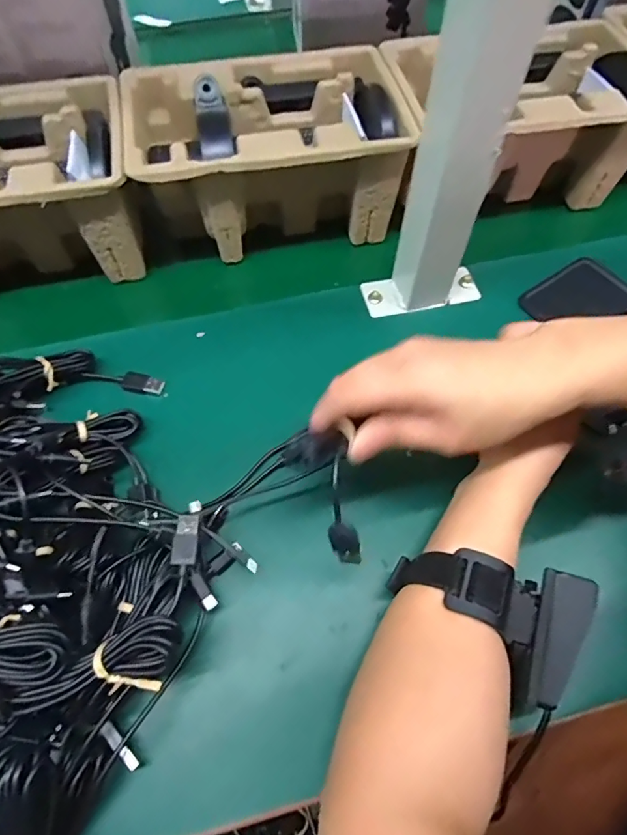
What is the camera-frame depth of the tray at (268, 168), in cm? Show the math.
Opposite edges: (122, 142), (417, 142)
Physical span across the line of sight ≈ 26.7 cm
Apparent span = 417 - 122 = 295 px
Focal length ≈ 490 px
Depth = focal length · physical span / apparent span = 490 · 26.7 / 295 = 44.3 cm
